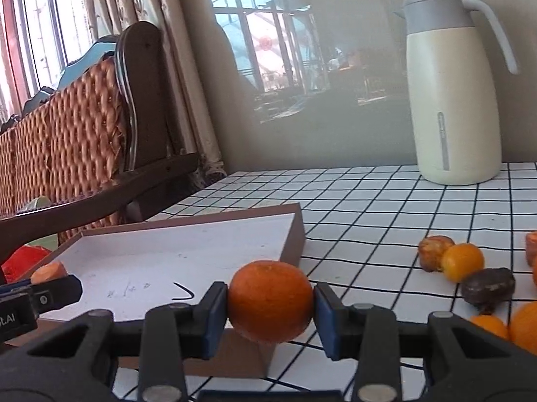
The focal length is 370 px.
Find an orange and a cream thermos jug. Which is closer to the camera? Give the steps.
Orange: at (271, 298), depth ~ 12.0 cm
Cream thermos jug: at (452, 92), depth ~ 41.9 cm
Depths: 12.0 < 41.9
Closer: orange
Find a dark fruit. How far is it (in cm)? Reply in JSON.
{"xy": [489, 287], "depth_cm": 21.5}
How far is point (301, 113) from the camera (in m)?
0.72
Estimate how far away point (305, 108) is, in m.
0.71
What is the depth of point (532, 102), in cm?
45.7
